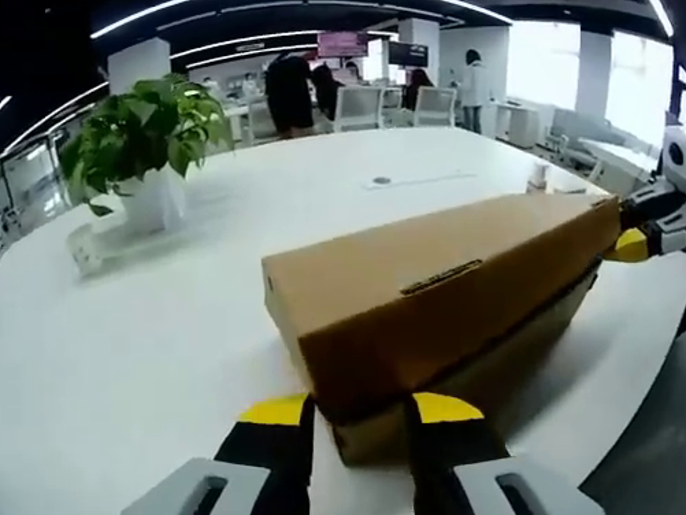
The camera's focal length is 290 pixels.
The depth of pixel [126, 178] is 38.8 cm.
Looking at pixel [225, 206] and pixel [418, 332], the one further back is pixel [225, 206].
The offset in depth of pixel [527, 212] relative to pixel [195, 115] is -30.0 cm.
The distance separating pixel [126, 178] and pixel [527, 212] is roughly 56.4 cm.
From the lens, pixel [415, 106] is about 289.2 cm away.
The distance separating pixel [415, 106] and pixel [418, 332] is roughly 338.2 cm.
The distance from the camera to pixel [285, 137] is 274.0 cm.
